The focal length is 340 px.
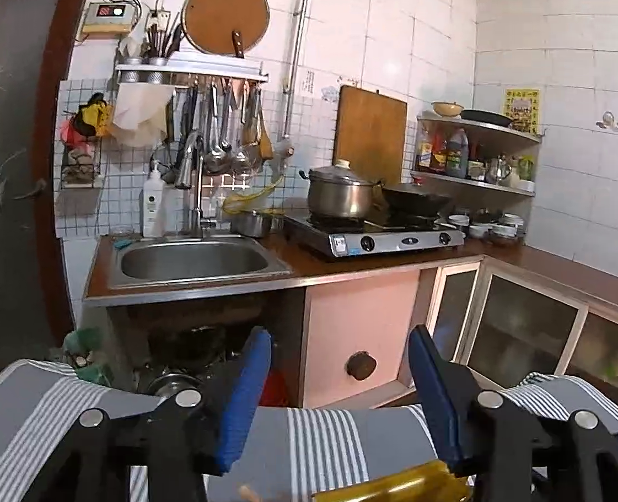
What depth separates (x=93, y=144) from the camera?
102.7cm

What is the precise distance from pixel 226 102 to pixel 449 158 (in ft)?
3.996

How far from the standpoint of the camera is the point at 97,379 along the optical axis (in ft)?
2.894

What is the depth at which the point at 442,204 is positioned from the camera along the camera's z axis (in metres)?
1.372

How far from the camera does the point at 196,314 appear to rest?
0.910 m

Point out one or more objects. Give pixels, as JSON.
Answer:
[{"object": "desk", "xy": [35, 451]}]

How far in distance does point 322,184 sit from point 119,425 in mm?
1152

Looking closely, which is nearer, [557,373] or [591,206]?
[557,373]

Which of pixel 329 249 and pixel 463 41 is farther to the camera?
pixel 463 41

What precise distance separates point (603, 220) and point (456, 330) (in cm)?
100.8

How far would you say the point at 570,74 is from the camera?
1301 millimetres

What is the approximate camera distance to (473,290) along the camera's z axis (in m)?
1.442

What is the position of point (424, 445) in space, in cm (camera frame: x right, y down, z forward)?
(14.3, 24.9, 36.4)

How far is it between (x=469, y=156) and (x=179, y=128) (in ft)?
4.907

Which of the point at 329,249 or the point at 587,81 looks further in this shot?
the point at 587,81

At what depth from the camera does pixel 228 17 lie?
1.112 meters

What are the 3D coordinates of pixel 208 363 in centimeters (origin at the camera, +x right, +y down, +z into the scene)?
(-38.9, 42.6, 120.7)

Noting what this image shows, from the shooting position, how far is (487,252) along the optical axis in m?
1.459
